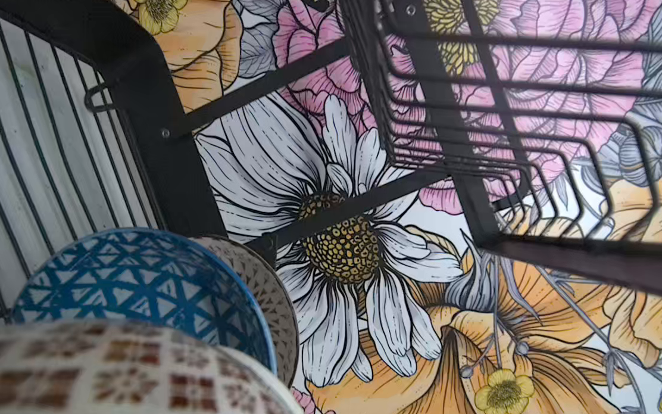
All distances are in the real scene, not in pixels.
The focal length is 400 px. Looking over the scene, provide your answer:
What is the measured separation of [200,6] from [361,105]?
18.3cm

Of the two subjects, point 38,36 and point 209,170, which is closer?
point 38,36

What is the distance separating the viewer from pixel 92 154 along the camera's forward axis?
0.272 m

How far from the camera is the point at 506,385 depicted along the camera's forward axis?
435 mm

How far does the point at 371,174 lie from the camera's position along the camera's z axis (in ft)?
1.395

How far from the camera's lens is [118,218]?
0.878ft

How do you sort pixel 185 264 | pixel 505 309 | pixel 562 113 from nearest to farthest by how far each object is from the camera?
pixel 185 264 → pixel 562 113 → pixel 505 309

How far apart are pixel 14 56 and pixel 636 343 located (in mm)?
587

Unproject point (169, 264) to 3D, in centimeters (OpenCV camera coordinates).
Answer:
(-7.1, 2.5, 17.4)

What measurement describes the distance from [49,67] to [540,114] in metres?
0.337

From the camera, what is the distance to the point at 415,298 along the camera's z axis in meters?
0.434

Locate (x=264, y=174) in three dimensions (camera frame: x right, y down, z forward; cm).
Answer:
(-7.2, -2.9, 43.6)

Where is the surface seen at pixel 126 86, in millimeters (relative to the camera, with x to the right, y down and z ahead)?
(-148, -79, 302)

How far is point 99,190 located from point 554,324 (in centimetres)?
44.6

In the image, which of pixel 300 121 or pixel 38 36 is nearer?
pixel 38 36

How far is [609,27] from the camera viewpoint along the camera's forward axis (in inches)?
15.63

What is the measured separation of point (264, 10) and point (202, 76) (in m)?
0.087

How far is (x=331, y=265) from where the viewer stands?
0.439 meters

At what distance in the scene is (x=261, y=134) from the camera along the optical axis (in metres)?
0.432

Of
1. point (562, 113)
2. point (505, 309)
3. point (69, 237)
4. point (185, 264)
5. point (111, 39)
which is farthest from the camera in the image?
point (505, 309)

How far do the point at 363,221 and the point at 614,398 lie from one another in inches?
13.36

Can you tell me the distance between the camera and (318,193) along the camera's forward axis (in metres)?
0.433
